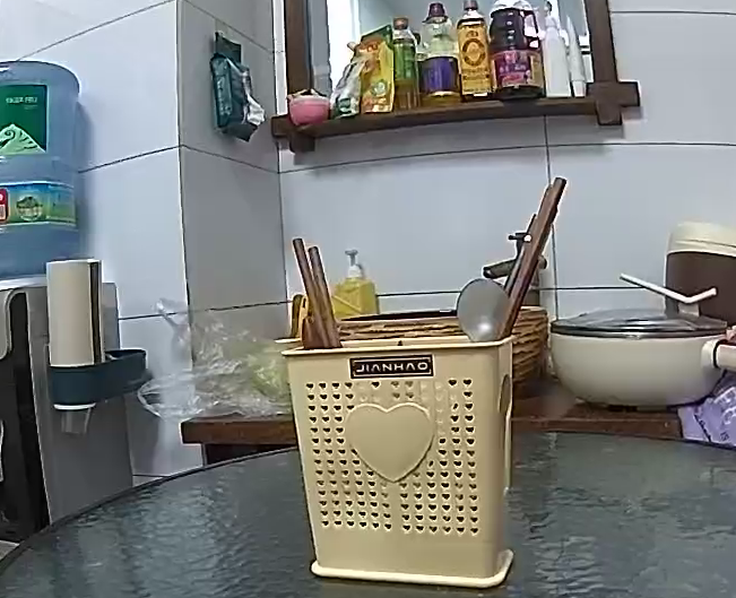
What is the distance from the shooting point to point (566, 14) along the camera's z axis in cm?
137.5

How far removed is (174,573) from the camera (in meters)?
0.471

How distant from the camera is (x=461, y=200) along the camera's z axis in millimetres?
1455

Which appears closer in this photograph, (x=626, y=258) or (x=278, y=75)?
(x=626, y=258)

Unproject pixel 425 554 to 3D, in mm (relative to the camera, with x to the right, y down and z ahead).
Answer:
(37, 163, 425)

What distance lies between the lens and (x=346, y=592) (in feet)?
1.390

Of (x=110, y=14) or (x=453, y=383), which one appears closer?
(x=453, y=383)

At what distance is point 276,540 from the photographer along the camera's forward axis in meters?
0.536

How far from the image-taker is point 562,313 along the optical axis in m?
1.394

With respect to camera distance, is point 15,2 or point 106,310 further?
point 15,2

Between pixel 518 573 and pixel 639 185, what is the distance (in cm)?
109.7

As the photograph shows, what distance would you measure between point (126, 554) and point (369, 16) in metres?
1.334

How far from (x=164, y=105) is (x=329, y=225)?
0.485 meters

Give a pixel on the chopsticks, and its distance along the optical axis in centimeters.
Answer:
[538, 240], 46.5 centimeters

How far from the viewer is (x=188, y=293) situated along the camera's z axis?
120.6 centimetres

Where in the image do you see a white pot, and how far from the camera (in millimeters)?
(637, 360), 924 millimeters

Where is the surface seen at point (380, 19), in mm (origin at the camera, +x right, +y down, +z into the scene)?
(26, -645, 1508)

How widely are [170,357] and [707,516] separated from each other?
0.953 meters

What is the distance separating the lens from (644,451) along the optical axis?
73.7cm
